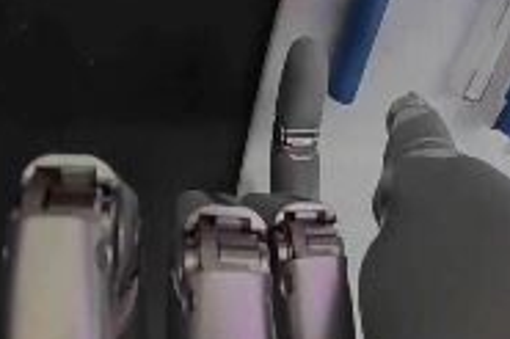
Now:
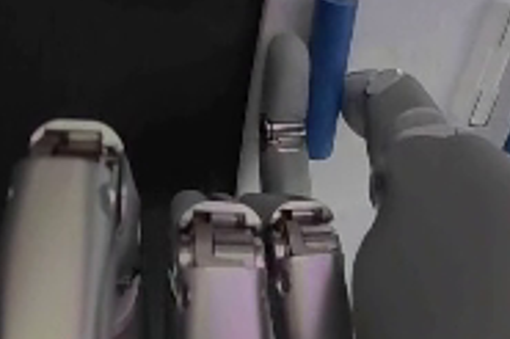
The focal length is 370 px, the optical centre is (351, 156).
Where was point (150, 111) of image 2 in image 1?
[179, 47]
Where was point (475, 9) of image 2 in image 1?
out of view
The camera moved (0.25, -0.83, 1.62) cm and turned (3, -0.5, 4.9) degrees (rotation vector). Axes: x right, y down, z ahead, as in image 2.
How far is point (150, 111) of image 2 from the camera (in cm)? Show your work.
Match in image 1: (179, 47)
Lens distortion: too large to triangulate
Depth by eye: about 11.4 cm
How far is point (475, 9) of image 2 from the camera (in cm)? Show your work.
Match in image 1: out of view, so can't triangulate
Depth by eye: about 16.7 cm
